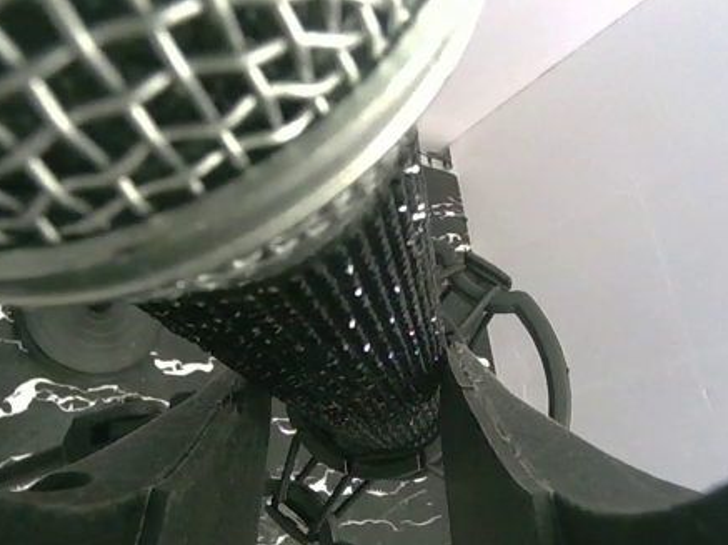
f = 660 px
[request] Which border of the image, right or left, is farther from the black microphone?
[reply] Right
[request] With the camera held level facing north, which way from centre lies the black microphone, east or west?
[reply] West
[request] Would cropping away the right half of the photo leave the round-based stand at column 100, row 339 in it?
[reply] Yes
[request] Facing the lens head-on, would the round-based stand at column 100, row 339 be off to your left or right?
[reply] Right
